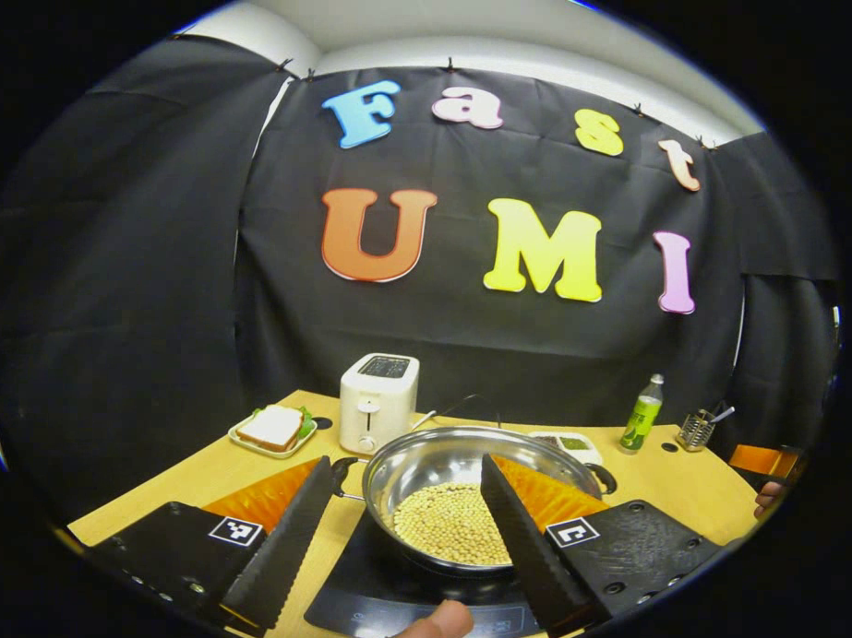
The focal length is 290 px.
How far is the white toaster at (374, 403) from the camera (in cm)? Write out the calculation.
Actual size ~ 12.6 cm
Edges: (339, 400), (415, 407)
Apparent size = sqrt((415 - 339)**2 + (407 - 400)**2) = 76 px
Depth = focal length * actual size / apparent size = 290 * 12.6 / 76 = 48.1 cm
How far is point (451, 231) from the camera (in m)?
0.712
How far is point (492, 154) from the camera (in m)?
0.666
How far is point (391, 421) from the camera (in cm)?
46.2
